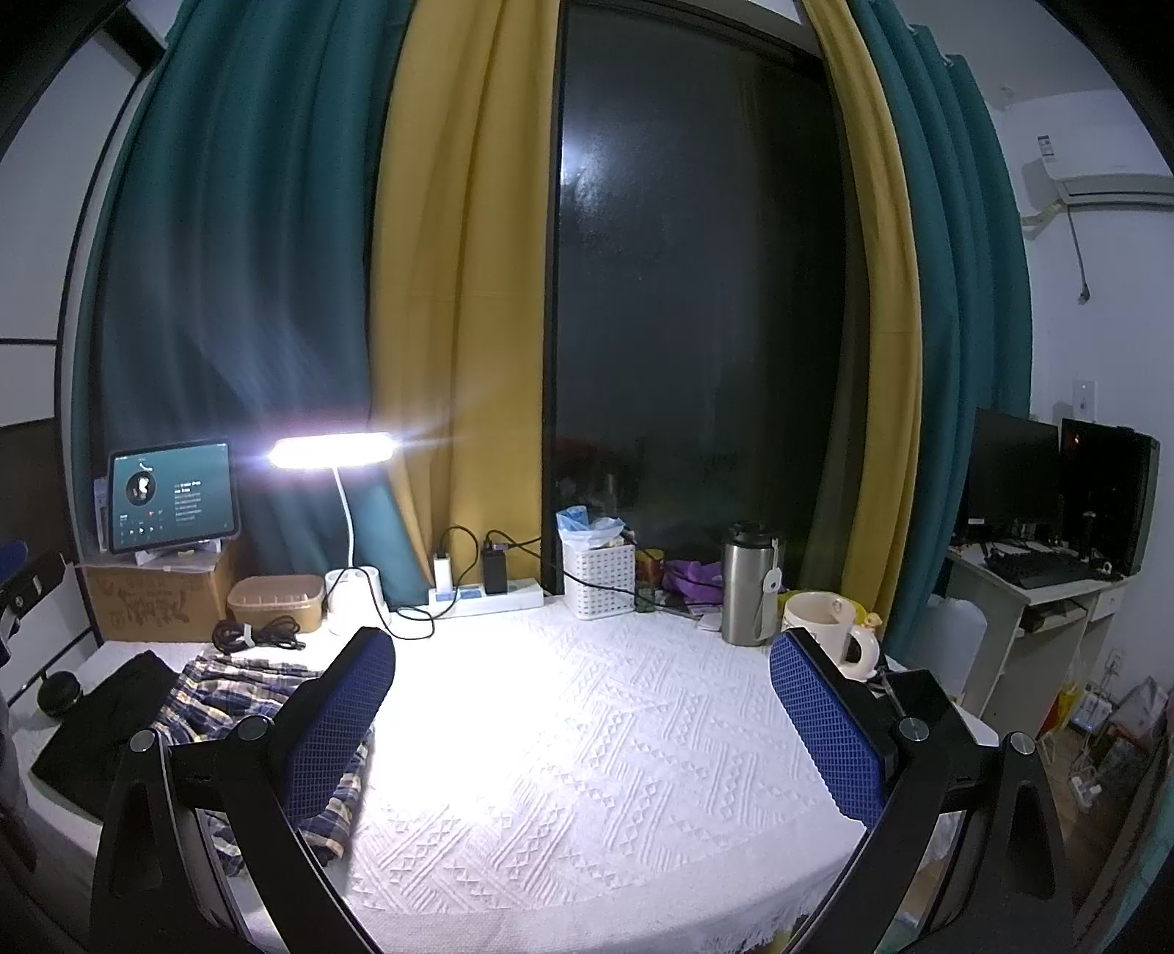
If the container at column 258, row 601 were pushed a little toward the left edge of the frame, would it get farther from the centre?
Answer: yes
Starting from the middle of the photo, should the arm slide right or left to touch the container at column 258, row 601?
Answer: left
